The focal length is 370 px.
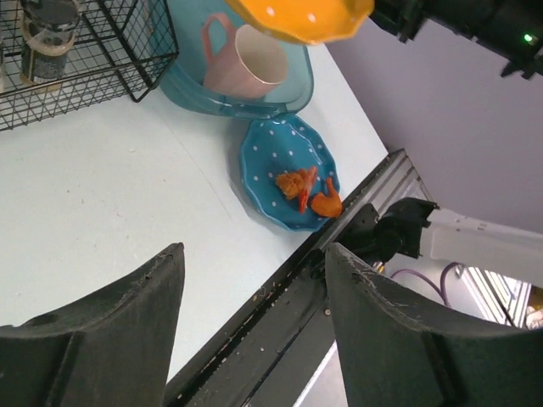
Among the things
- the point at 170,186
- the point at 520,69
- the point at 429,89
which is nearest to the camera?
the point at 520,69

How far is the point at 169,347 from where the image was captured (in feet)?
0.382

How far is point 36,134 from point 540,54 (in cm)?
50.5

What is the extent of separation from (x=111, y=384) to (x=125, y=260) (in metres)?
0.361

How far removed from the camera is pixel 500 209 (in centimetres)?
78.1

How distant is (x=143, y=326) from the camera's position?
0.091 m

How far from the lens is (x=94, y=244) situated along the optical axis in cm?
39.0

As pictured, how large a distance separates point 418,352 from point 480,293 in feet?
3.180

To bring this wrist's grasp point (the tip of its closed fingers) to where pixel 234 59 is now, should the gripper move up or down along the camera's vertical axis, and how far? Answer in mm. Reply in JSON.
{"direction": "up", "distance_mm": 192}

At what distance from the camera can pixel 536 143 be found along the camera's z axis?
68.0 centimetres

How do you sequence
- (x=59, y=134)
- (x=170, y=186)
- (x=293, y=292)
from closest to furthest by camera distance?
(x=59, y=134) < (x=170, y=186) < (x=293, y=292)

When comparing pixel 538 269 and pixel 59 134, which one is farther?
pixel 538 269

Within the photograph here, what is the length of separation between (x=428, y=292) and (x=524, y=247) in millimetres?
332

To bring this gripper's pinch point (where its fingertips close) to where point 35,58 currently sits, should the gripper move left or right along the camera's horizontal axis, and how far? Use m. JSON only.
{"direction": "left", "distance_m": 0.203}

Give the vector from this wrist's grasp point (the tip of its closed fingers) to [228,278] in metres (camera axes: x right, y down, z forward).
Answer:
(-0.050, 0.080, 0.333)

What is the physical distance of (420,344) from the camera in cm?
6.1

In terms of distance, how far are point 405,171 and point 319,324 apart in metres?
0.429

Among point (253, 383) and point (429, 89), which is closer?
point (253, 383)

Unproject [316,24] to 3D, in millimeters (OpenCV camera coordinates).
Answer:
(43, -173, 353)

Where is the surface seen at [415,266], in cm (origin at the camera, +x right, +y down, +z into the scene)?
(28.9, 12.7, 74.3)

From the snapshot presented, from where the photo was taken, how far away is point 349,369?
0.107 m

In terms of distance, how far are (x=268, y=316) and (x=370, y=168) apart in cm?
38.8

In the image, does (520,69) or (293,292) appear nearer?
(520,69)

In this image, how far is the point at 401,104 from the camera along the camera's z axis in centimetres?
78.6

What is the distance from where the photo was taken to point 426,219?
515 mm

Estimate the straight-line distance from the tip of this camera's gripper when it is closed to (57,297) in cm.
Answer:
30.4

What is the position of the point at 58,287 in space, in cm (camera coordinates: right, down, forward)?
(-21.5, 8.5, 36.0)
